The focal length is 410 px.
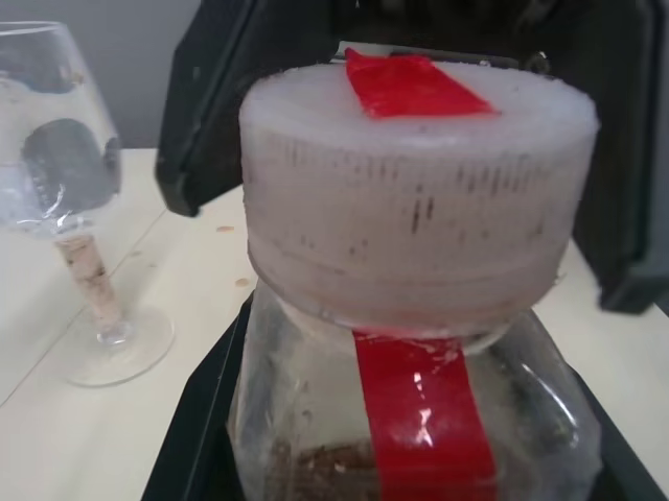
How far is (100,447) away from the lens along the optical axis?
20.9cm

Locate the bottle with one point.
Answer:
[418,418]

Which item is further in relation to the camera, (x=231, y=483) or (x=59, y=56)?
(x=59, y=56)

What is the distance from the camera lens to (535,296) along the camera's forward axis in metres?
0.06

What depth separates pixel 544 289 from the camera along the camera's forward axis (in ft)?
0.20

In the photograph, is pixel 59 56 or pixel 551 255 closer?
pixel 551 255

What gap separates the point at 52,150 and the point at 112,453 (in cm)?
15.0

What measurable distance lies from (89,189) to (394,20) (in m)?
0.17

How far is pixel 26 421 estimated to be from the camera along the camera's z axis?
0.733 ft

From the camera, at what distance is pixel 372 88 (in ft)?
0.19

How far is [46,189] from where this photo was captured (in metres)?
0.19

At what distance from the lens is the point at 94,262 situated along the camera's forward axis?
0.748 feet

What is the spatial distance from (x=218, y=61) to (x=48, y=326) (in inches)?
11.92

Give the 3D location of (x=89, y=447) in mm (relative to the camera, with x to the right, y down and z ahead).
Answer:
(-125, 100, 209)

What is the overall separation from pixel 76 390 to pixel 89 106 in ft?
0.53

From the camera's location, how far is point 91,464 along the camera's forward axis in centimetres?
20.1

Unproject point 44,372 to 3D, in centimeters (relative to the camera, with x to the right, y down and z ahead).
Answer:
(-17.8, 7.3, 25.1)

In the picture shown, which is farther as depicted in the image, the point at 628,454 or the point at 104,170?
the point at 104,170
